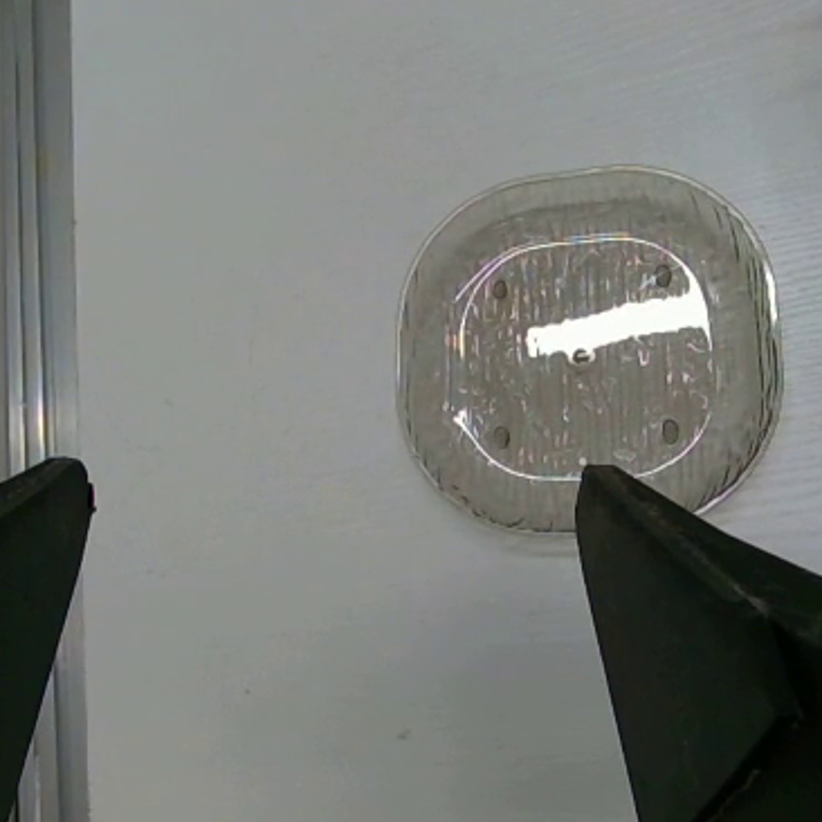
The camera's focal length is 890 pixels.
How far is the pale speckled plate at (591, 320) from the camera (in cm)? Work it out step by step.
Real span ≈ 14.8 cm
Opposite edges: (399, 375), (775, 323)
Apparent span = √((775 − 399)² + (375 − 323)²) = 380 px
Distance = focal length × real span / apparent span = 890 × 14.8 / 380 = 34.7 cm
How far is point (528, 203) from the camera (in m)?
0.372
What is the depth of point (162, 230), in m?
0.445
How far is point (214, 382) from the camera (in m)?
0.416
